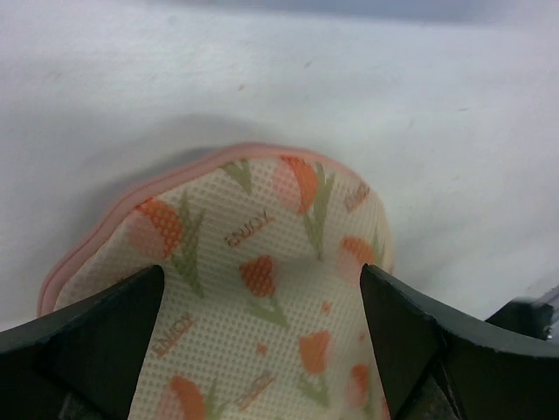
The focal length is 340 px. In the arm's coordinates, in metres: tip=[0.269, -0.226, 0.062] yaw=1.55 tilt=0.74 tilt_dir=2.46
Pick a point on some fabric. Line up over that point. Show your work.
Fabric: at (263, 242)
Going straight down, the gripper lands at: (250, 255)
Gap right in the picture ~ 0.007 m
Gap up in the picture ~ 0.005 m
Picture right, in the arm's axes = (cos(yaw), sin(yaw)) = (cos(1.55), sin(1.55)) = (0.021, 1.000)
Picture up, in the arm's axes = (-sin(yaw), cos(yaw)) = (-1.000, 0.021)
Move = gap right * picture right + gap up * picture up = 0.007 * (0.021, 1.000) + 0.005 * (-1.000, 0.021) = (-0.005, 0.007) m
New position = tip + move = (0.269, -0.226) + (-0.005, 0.007) = (0.264, -0.219) m
Distance to move = sqrt((-0.005)**2 + 0.007**2) = 0.009 m
Lined up to begin with (within 0.02 m)? 0.009 < 0.02, so yes
